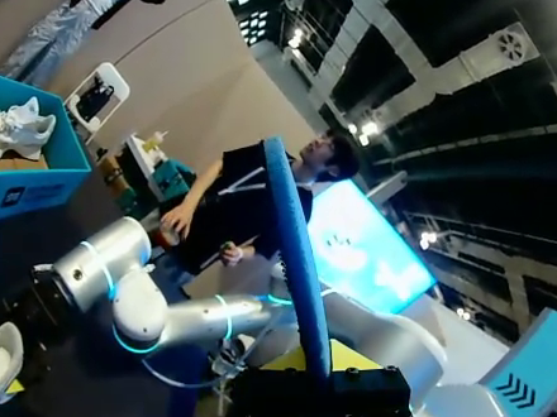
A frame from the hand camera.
Of point x=222, y=362 and point x=412, y=65, which is a longer way from the camera? Tell me briefly.
=> Looks like point x=412, y=65.
Depth to point x=271, y=33, please. (Unit: m) Tell me briefly.
=> Close to 5.85 meters.
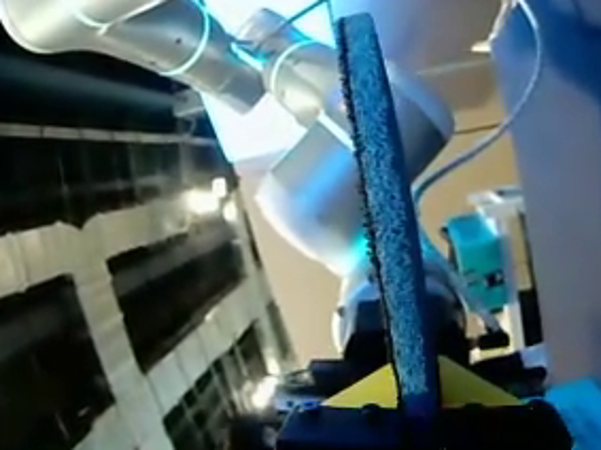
Of point x=249, y=268 and point x=548, y=270, which is a longer way from the camera? Tell me briefly.
=> Looks like point x=249, y=268.
Depth to point x=86, y=425, please. (Unit: m) Tell me briefly.
=> Close to 3.75 meters.
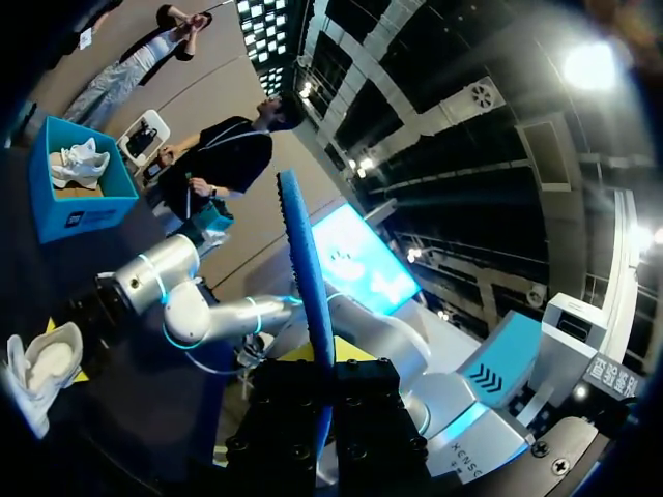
Of point x=460, y=137 and point x=438, y=242, which is a longer way from the camera? Tell me briefly.
=> Looks like point x=438, y=242.
Depth to point x=497, y=253, please. (Unit: m) Tell me briefly.
=> Close to 3.97 meters.
